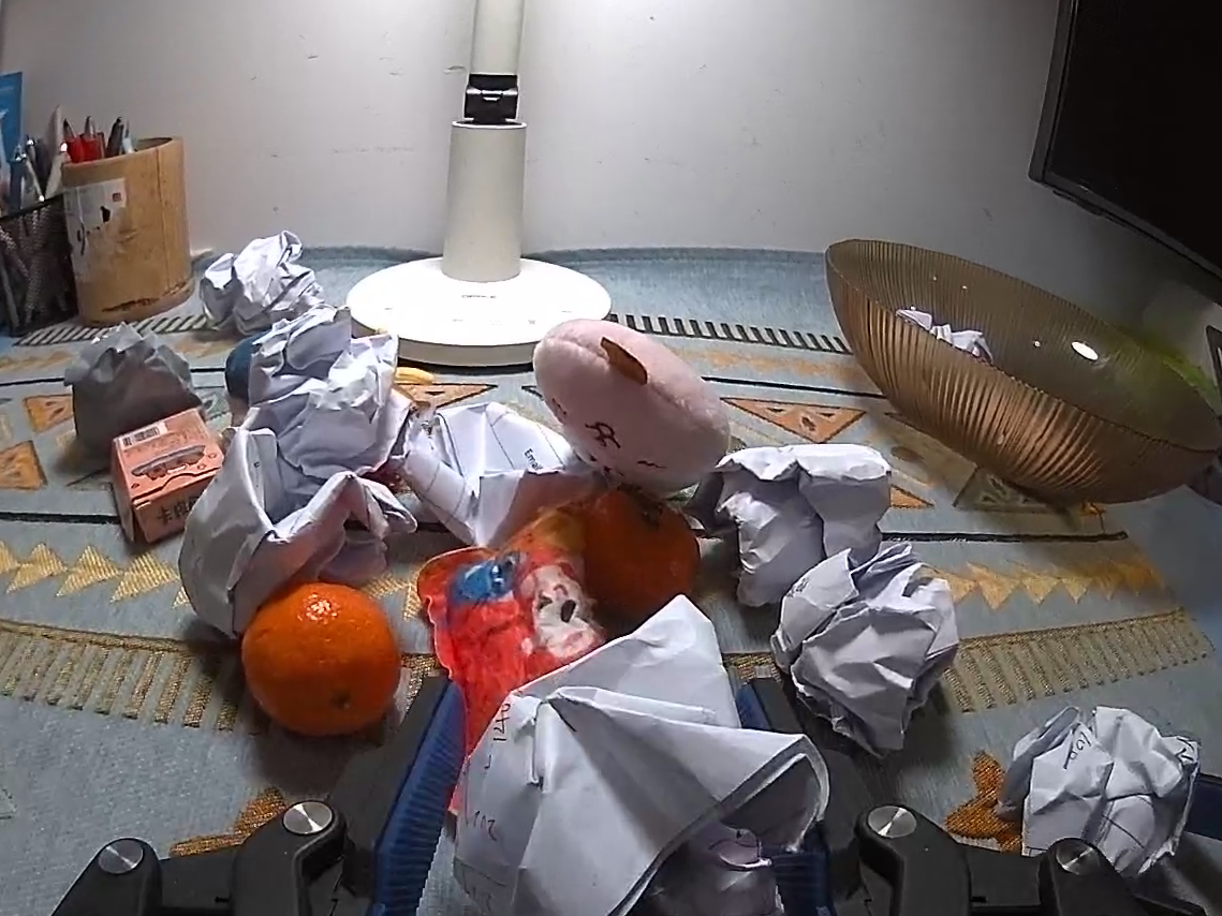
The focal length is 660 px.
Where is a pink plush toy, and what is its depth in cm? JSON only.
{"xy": [620, 395], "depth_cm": 15.2}
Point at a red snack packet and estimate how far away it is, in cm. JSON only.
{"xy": [513, 612], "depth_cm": 16.3}
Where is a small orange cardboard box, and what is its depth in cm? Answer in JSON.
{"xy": [161, 468], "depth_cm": 20.4}
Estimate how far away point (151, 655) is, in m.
0.17
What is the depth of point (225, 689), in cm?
16.1
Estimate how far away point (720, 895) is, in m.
0.08
